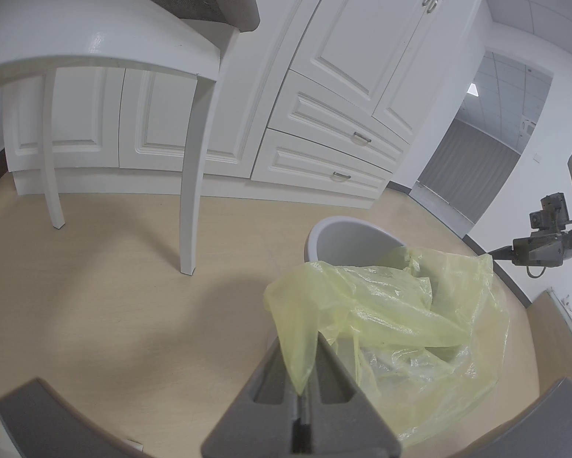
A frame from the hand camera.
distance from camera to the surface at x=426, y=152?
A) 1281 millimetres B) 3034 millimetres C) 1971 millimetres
C) 1971 millimetres
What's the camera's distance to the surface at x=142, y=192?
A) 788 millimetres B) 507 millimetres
B) 507 millimetres
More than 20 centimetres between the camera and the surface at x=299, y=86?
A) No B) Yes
B) Yes
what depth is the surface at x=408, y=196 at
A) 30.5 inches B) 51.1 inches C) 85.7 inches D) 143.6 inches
C) 85.7 inches
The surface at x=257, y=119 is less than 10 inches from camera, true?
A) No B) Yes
A) No
